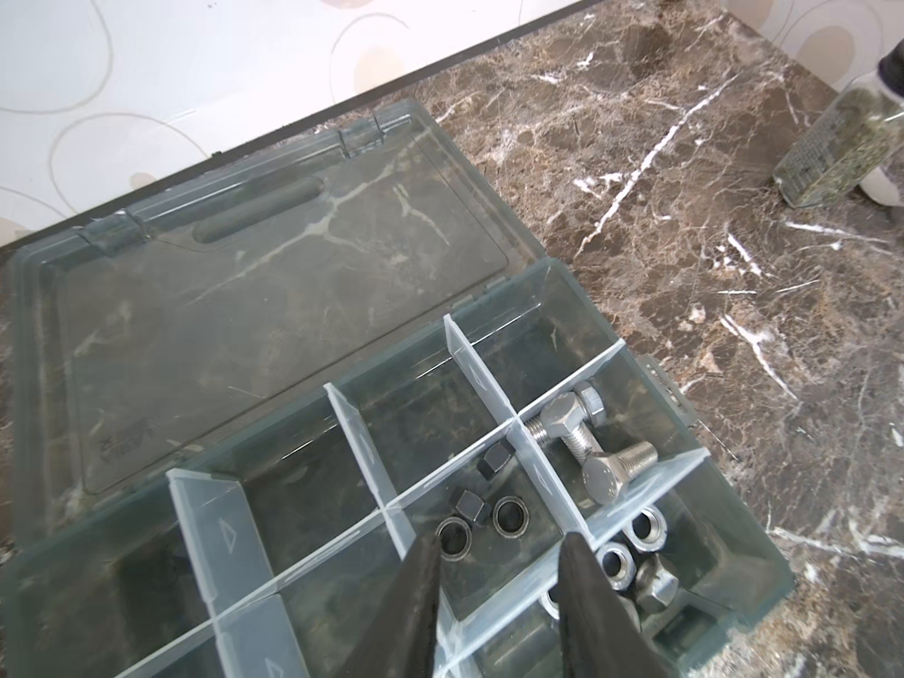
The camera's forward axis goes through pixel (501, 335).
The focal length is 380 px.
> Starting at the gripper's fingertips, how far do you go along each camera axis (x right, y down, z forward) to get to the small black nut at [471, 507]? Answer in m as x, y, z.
(-0.015, 0.034, 0.110)
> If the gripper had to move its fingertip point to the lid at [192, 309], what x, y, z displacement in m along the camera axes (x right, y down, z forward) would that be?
(-0.210, -0.068, 0.167)
